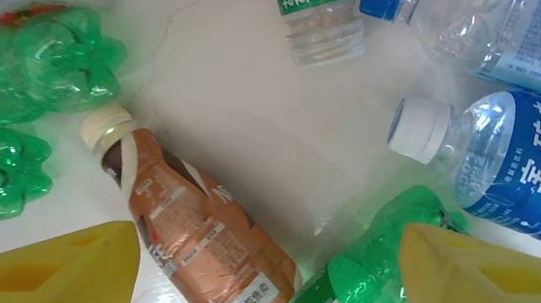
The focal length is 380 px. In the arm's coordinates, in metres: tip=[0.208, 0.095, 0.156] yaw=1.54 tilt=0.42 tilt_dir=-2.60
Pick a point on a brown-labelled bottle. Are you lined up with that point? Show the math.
Brown-labelled bottle: at (199, 246)
Where the gripper would land: (323, 133)
Gap right in the image ≈ -0.060 m
Gap up in the image ≈ -0.055 m
Image right, in the arm's axes = (cos(yaw), sin(yaw)) = (cos(1.54), sin(1.54)) = (0.031, 1.000)
Image up, in the arm's axes = (-sin(yaw), cos(yaw)) = (-1.000, 0.031)
Move = gap right × image right + gap up × image up = -0.060 × (0.031, 1.000) + (-0.055) × (-1.000, 0.031) = (0.053, -0.062) m
Goal = tip + move = (0.208, 0.095) + (0.053, -0.062) = (0.261, 0.033) m
Distance to move = √(0.053² + (-0.062)²) = 0.082 m
Lined up (within 0.02 m)? 0.082 ≥ 0.02, so no
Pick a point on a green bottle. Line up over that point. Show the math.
Green bottle: at (364, 289)
Where the gripper would land: (323, 133)
Gap right in the image ≈ 0.026 m
Gap up in the image ≈ -0.068 m
Image right, in the arm's axes = (cos(yaw), sin(yaw)) = (cos(1.54), sin(1.54)) = (0.031, 1.000)
Image up, in the arm's axes = (-sin(yaw), cos(yaw)) = (-1.000, 0.031)
Move = gap right × image right + gap up × image up = 0.026 × (0.031, 1.000) + (-0.068) × (-1.000, 0.031) = (0.069, 0.024) m
Goal = tip + move = (0.208, 0.095) + (0.069, 0.024) = (0.277, 0.119) m
Distance to move = √(0.069² + 0.024²) = 0.073 m
Lined up before the move (within 0.02 m)? 0.073 ≥ 0.02, so no
